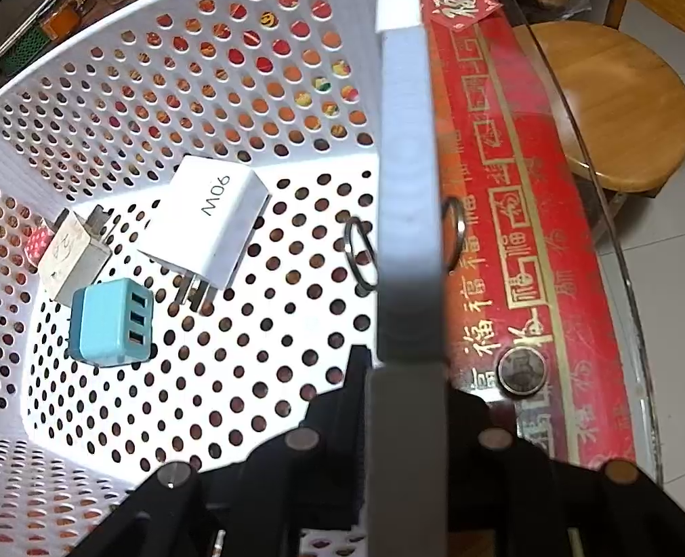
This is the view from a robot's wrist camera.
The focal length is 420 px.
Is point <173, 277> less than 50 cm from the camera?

yes

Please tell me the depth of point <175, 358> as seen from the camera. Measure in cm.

20.3 cm

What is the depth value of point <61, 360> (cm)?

22.8 cm

